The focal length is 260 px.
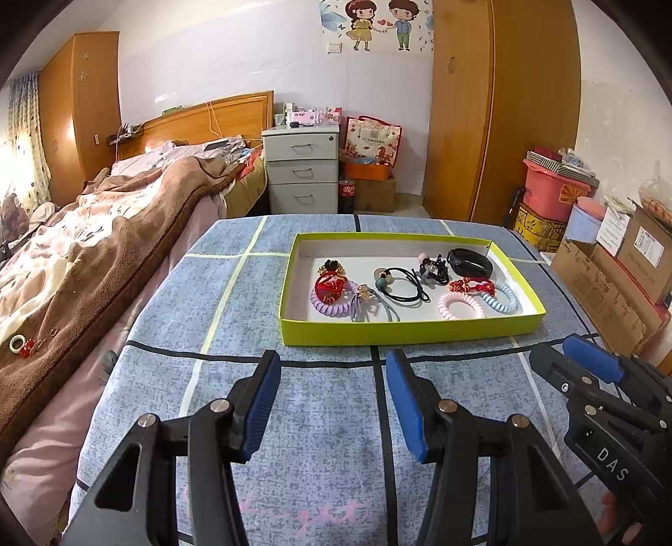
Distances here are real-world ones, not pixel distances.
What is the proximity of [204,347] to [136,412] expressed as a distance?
0.094 m

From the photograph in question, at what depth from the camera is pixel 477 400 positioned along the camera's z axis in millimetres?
177

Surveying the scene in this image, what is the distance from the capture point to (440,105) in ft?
3.759

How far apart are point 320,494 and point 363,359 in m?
0.118

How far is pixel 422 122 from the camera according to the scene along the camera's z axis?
141.3 centimetres

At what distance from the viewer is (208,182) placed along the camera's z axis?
83.7 centimetres

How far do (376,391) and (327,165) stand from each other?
1275 mm

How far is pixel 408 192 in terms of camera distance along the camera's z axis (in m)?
1.763

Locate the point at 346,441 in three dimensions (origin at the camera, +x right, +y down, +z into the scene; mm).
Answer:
(10, 107, 159)

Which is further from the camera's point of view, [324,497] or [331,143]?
[331,143]

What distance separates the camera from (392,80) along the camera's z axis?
4.099 ft

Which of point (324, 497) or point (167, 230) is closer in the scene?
point (324, 497)

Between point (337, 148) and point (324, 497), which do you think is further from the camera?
point (337, 148)

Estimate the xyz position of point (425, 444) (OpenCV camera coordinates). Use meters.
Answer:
(0.028, 0.046, 0.063)

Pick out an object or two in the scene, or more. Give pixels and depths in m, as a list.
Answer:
- tray [403,332]: 0.211 m

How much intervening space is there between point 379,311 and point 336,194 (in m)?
1.225

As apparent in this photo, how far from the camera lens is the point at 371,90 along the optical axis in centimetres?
131.1

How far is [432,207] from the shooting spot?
5.009ft
